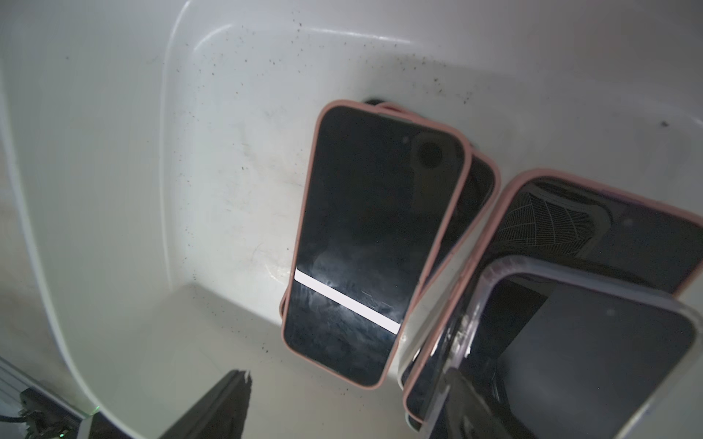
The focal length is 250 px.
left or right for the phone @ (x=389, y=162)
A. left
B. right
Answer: B
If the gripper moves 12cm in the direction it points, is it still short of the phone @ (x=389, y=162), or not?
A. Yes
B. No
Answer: B
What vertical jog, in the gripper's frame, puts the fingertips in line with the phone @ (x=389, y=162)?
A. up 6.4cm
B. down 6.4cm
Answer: A
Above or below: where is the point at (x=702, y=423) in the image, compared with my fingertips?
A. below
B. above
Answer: A
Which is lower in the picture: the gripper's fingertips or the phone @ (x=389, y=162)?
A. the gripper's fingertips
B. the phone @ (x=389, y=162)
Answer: A
